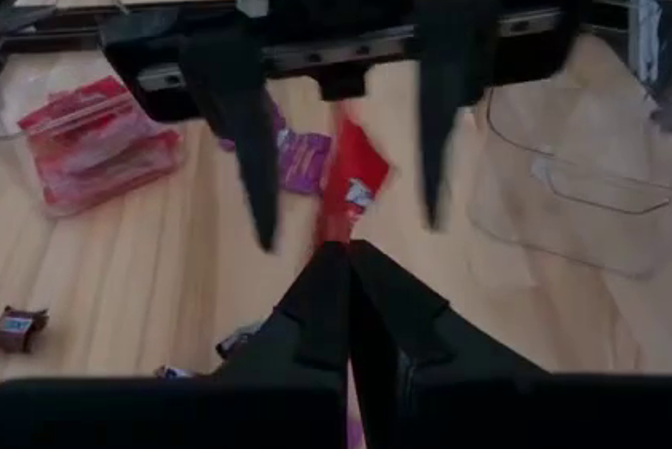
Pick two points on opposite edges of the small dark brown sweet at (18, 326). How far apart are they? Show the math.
Physical span ≈ 2.8 cm
Edges: (15, 352), (20, 311)
Span in the image = √((20 - 15)² + (352 - 311)²) = 41 px
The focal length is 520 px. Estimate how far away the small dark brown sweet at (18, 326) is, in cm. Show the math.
Distance from the camera = focal length × physical span / span in the image = 520 × 2.8 / 41 = 35.5 cm
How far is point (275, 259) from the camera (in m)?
0.412
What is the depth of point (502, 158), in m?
0.454
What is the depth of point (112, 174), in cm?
45.8
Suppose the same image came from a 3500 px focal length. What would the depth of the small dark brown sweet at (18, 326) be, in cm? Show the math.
Distance from the camera = focal length × physical span / span in the image = 3500 × 2.8 / 41 = 239.0 cm
